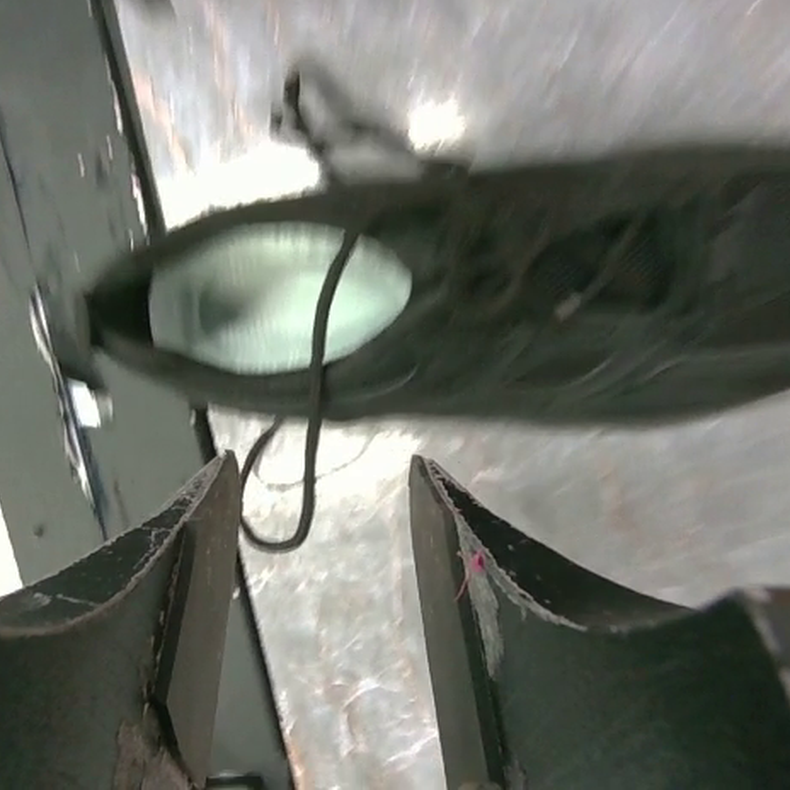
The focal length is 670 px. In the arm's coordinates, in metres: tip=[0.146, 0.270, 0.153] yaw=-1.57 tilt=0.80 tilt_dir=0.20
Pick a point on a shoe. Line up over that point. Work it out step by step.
Shoe: at (673, 283)
Spot straight below the gripper: (368, 428)
Offset right in the picture: about 0.089 m
Offset up in the picture: about 0.046 m
Picture right, in the arm's axes = (cos(yaw), sin(yaw)) = (cos(-1.57), sin(-1.57)) = (0.001, -1.000)
Picture up, in the arm's axes = (-sin(yaw), cos(yaw)) = (1.000, 0.001)
Move = offset right * picture right + offset up * picture up = 0.089 * (0.001, -1.000) + 0.046 * (1.000, 0.001) = (0.046, -0.089) m
Goal = tip + move = (0.146, 0.270) + (0.046, -0.089) = (0.192, 0.181) m
Length of the move = sqrt(0.046^2 + (-0.089)^2) = 0.100 m
Lined up before moving (within 0.02 m)? 0.100 >= 0.02, so no
